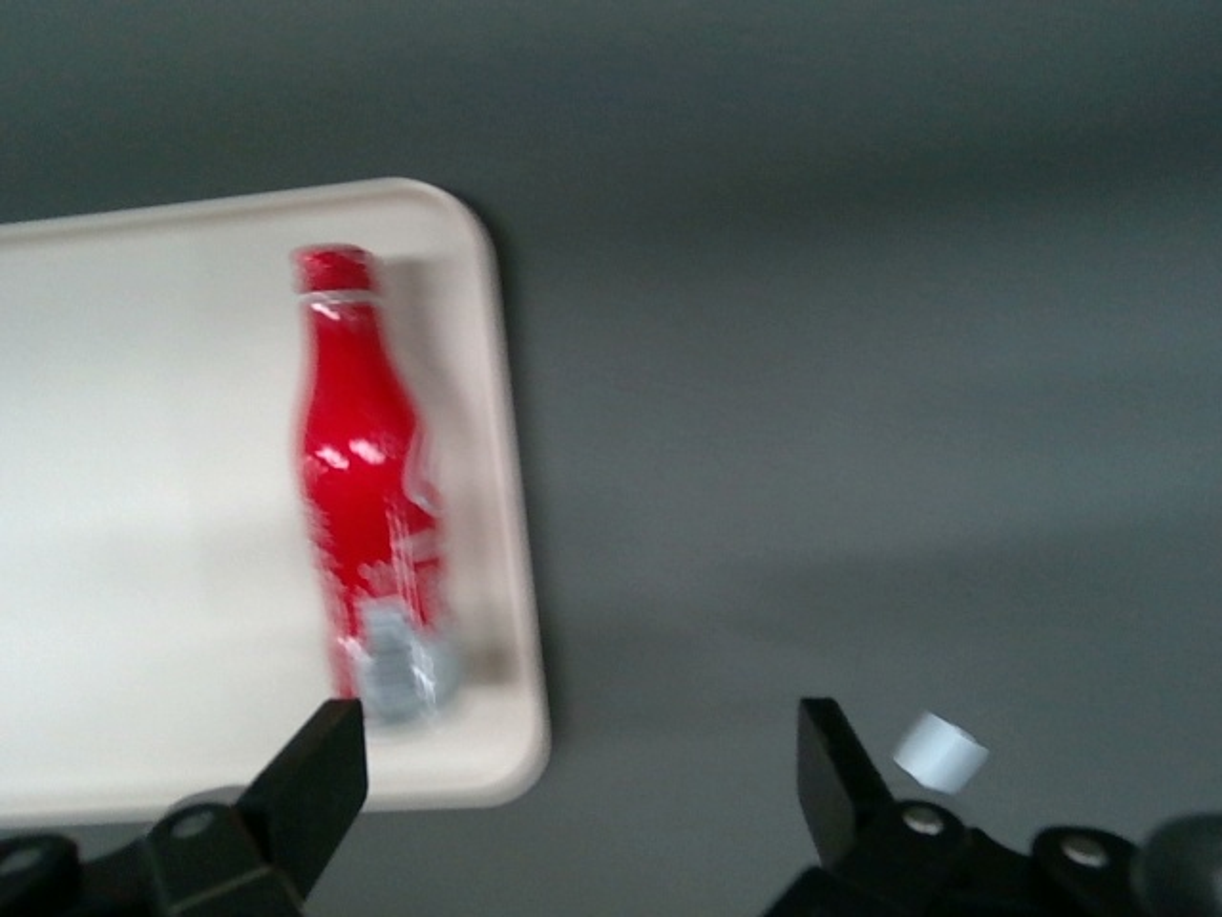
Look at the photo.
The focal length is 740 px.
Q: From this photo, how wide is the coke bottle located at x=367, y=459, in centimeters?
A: Approximately 5.0 cm.
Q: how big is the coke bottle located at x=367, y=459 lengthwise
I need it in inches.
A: Approximately 7.6 in.
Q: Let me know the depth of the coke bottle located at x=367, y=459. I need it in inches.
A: Approximately 11.1 in.
